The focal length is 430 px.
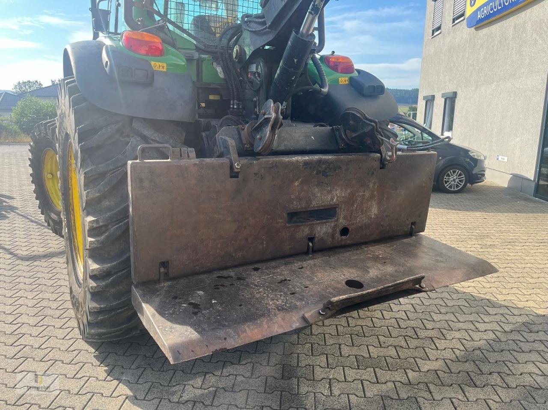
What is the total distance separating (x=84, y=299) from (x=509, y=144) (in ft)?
35.1

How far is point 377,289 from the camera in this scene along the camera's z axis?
242 cm

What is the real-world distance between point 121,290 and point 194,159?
3.00ft

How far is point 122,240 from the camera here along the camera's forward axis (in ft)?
8.38

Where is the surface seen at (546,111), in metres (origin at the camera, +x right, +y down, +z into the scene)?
(5.78, -1.98, 9.05)

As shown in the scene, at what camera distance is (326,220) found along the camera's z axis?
9.77ft

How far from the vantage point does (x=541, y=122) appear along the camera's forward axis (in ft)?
30.2

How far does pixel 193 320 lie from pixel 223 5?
295cm

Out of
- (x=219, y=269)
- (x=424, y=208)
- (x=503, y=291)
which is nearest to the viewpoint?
(x=219, y=269)

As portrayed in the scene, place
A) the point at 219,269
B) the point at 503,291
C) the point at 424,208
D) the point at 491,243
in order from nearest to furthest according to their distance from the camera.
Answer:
the point at 219,269 → the point at 424,208 → the point at 503,291 → the point at 491,243

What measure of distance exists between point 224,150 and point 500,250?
179 inches

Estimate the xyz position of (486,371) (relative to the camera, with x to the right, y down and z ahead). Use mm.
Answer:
(1445, 1133, 2889)

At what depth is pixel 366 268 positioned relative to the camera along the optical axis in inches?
112

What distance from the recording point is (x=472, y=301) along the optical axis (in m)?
4.00

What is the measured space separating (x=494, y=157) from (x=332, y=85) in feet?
30.1

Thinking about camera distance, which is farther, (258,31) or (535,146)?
(535,146)

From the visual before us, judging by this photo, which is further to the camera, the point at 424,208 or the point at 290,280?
the point at 424,208

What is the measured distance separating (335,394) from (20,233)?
5.21 metres

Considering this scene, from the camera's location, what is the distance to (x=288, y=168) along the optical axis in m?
2.74

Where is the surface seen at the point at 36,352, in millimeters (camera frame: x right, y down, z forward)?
(-1663, 1032, 2982)

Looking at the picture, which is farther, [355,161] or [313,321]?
[355,161]

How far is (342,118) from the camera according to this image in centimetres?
312

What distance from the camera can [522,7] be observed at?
10055 mm
